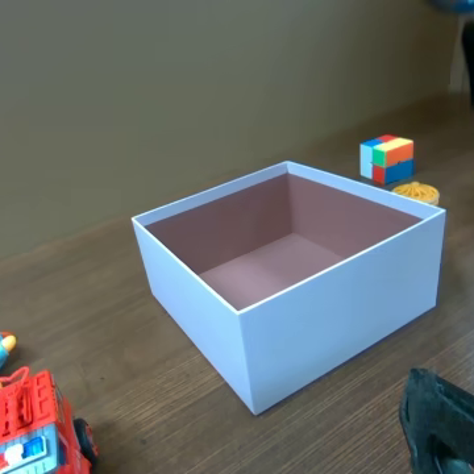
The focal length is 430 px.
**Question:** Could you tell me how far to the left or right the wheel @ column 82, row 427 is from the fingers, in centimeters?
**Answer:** Left 7.5cm

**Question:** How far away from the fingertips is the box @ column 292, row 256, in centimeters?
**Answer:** ~38.5cm

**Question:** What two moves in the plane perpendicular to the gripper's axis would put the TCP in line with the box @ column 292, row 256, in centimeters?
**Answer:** Right 10.2cm, down 15.0cm

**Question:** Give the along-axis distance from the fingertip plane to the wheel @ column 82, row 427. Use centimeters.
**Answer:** ~12.4cm

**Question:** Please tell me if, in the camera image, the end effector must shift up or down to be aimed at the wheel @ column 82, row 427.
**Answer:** Down

